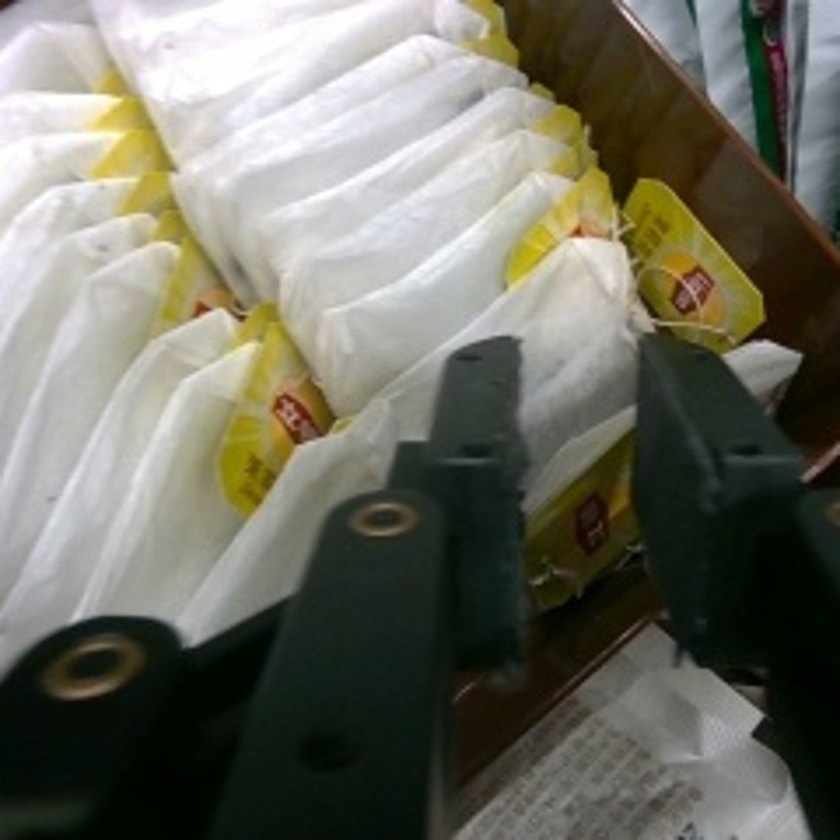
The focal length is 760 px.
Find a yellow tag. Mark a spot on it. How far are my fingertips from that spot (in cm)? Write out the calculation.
Where the fingertips would meet: pixel (594, 463), depth ≈ 11.2 cm
Yellow tag: pixel (281, 418), depth ≈ 11.2 cm
Forward = object depth - fingertip depth = 11.2 - 11.2 = 0.0 cm
Right of the fingertips ≈ -4.6 cm
Down from the fingertips ≈ -0.7 cm
Straight-line distance = sqrt(forward^2 + right^2 + down^2) = sqrt(0.0^2 + (-4.6)^2 + (-0.7)^2) = 4.7 cm
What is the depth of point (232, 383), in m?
0.110
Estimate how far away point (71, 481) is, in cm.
10.0
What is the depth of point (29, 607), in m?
0.096
